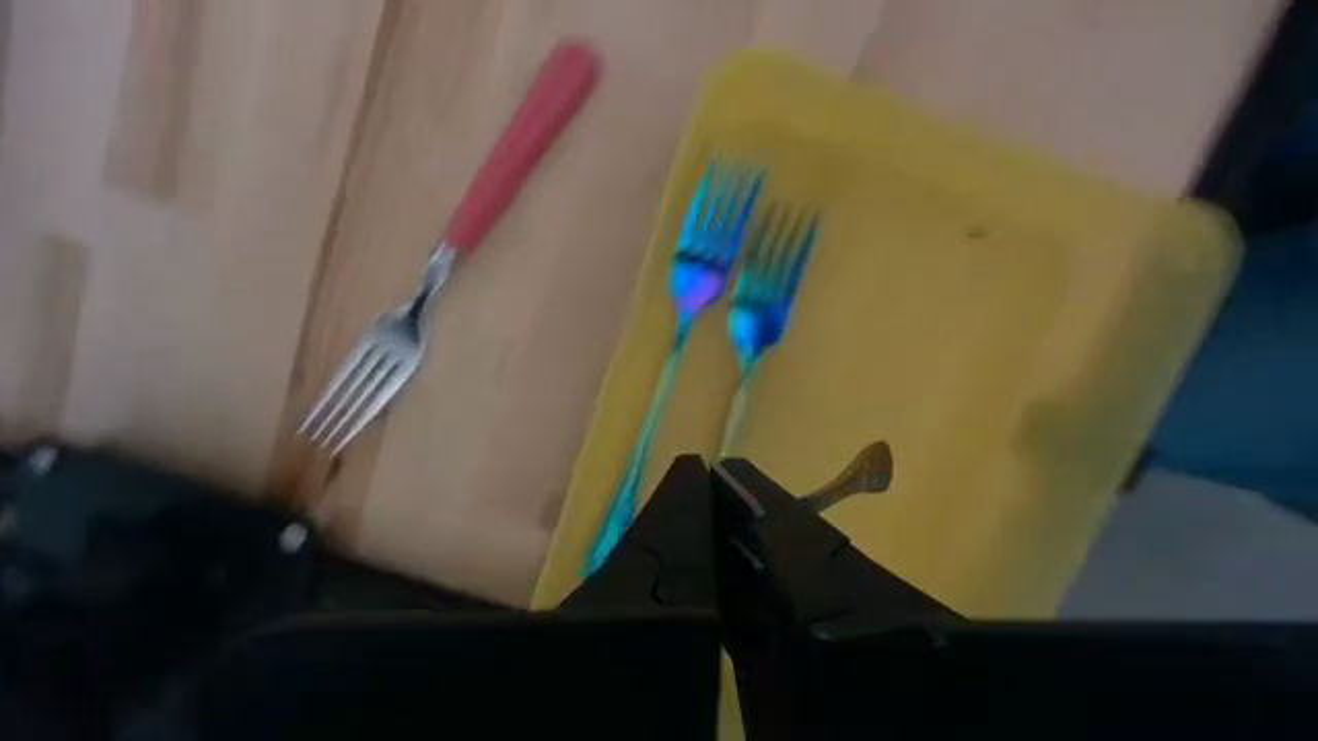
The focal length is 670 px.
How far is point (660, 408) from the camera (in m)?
0.304
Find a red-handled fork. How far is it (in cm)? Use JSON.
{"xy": [484, 196], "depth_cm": 27.4}
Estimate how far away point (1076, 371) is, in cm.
31.0
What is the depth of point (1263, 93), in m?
0.287
